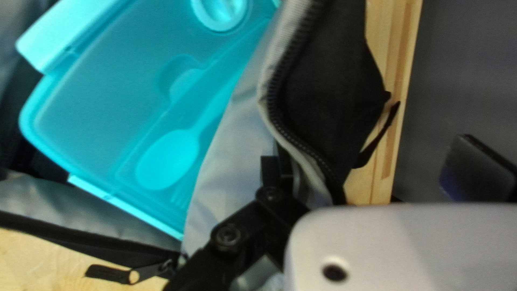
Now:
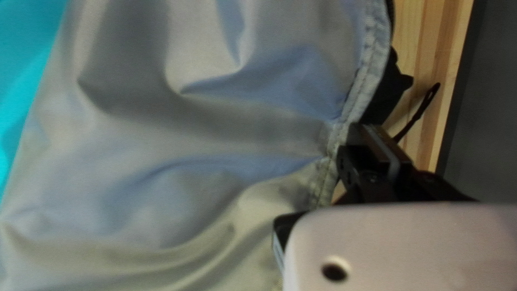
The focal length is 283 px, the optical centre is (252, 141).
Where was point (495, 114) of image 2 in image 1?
[428, 125]
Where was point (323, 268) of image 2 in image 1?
on the gripper
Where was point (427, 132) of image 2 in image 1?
[390, 138]
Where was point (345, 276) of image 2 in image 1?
on the gripper
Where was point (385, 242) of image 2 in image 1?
on the gripper
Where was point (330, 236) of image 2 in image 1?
on the gripper
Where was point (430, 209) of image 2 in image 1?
on the gripper
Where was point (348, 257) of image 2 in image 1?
on the gripper
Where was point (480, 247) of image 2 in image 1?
on the gripper
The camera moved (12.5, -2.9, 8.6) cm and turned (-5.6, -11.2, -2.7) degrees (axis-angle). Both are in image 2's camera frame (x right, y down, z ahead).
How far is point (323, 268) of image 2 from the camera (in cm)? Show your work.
Match in image 1: it moves with the camera, so can't triangulate
Estimated depth ≈ 7.0 cm
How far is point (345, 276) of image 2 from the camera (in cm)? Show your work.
Match in image 1: it moves with the camera, so can't triangulate
Estimated depth ≈ 6.7 cm
